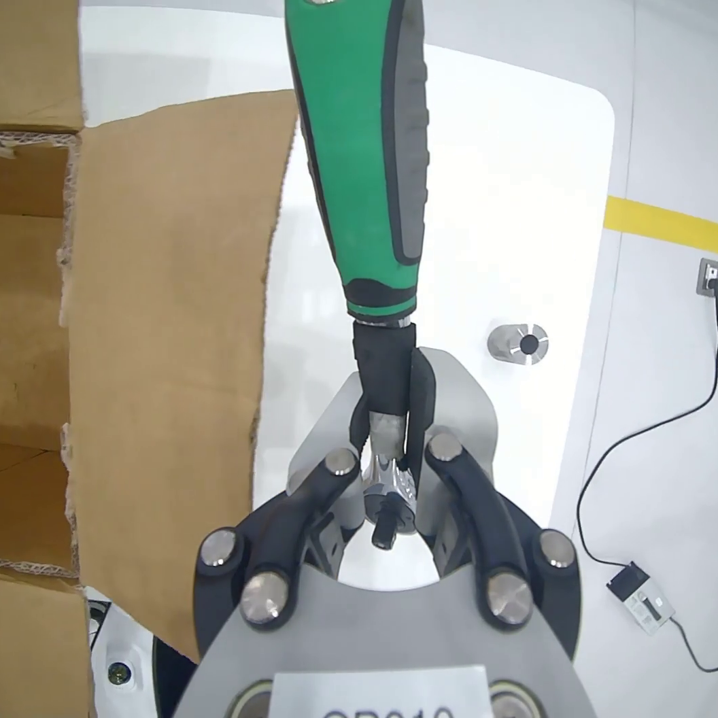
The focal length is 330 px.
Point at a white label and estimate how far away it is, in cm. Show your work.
Pixel: (434, 691)
Edge pixels: (272, 692), (489, 692)
Size in pixels = 489 - 272 = 217 px
Real size ≈ 3.3 cm
Depth = focal length × real size / size in pixels = 330 × 3.3 / 217 = 5.0 cm
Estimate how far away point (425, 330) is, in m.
0.335
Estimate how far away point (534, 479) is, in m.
0.371
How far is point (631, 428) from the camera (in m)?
1.003
